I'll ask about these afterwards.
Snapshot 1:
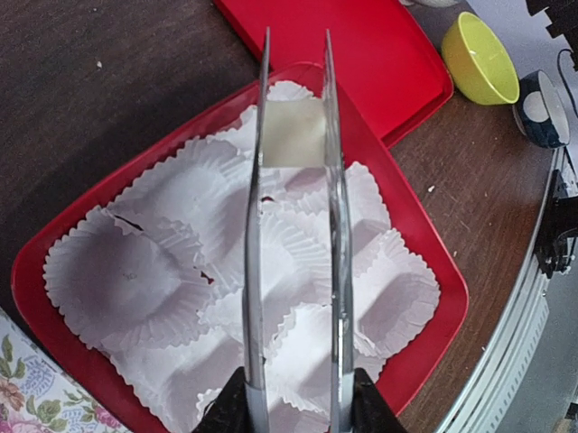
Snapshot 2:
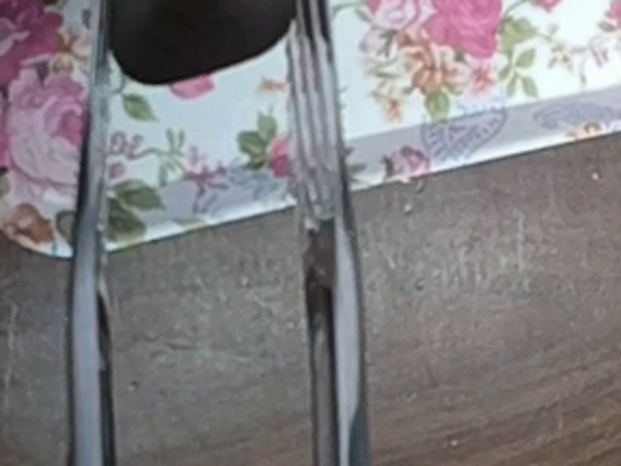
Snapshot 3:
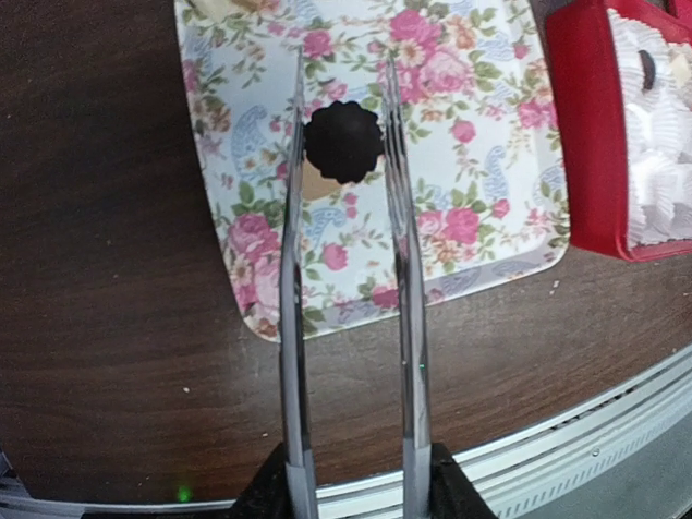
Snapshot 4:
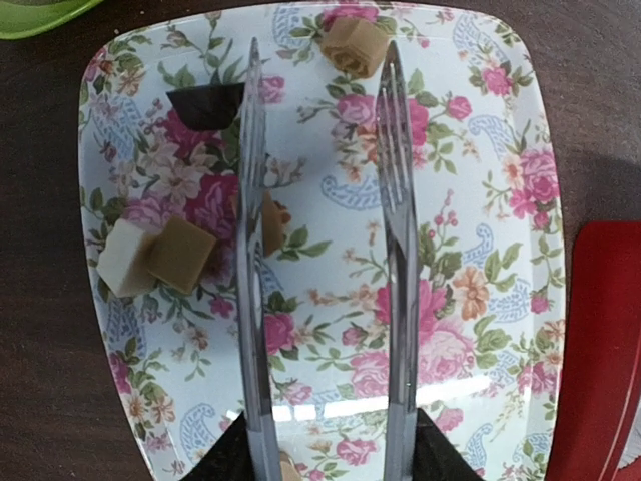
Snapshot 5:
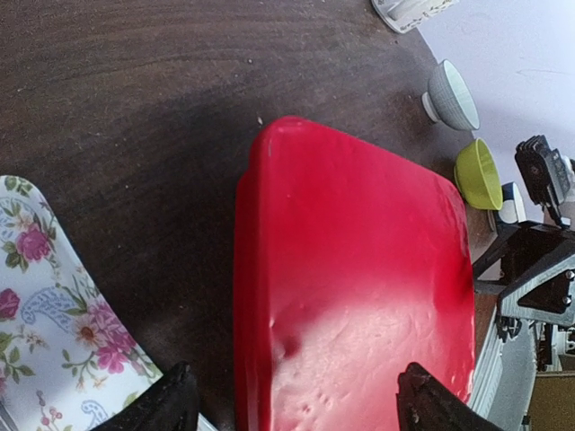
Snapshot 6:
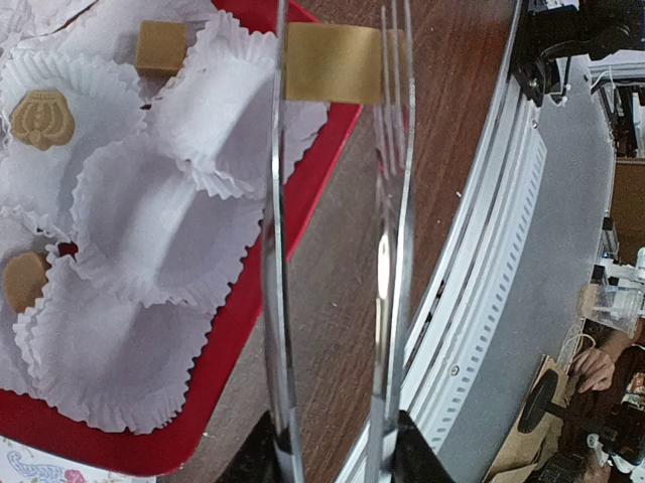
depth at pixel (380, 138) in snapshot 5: 0.291 metres
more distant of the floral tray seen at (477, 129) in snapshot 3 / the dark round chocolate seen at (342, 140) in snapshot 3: the floral tray
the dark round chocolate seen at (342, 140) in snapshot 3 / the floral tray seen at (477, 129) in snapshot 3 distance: 0.126 metres
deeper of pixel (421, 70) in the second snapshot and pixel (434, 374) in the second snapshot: pixel (434, 374) in the second snapshot
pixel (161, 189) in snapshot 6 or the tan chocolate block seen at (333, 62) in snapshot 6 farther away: pixel (161, 189) in snapshot 6
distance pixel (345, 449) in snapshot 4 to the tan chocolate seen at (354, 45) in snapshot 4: 0.177 metres
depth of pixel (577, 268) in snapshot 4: 0.157 metres
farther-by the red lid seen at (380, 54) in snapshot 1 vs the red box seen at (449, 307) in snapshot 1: 0.063 metres
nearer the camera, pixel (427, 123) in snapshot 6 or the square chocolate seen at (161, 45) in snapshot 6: the square chocolate seen at (161, 45) in snapshot 6
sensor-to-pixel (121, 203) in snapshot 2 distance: 0.178 metres
